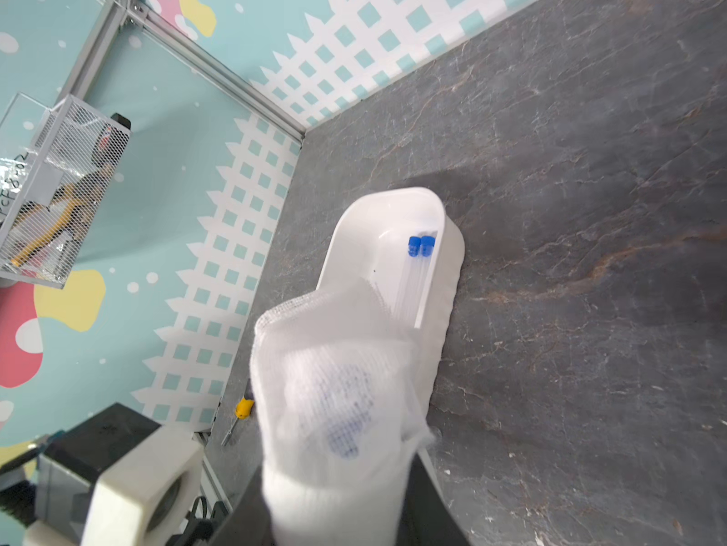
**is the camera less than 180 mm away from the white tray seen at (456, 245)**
no

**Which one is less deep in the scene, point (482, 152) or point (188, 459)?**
point (188, 459)

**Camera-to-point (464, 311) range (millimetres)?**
318 mm

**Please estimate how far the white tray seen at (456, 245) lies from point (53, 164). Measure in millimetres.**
540 mm

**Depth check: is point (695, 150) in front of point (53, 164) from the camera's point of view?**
yes

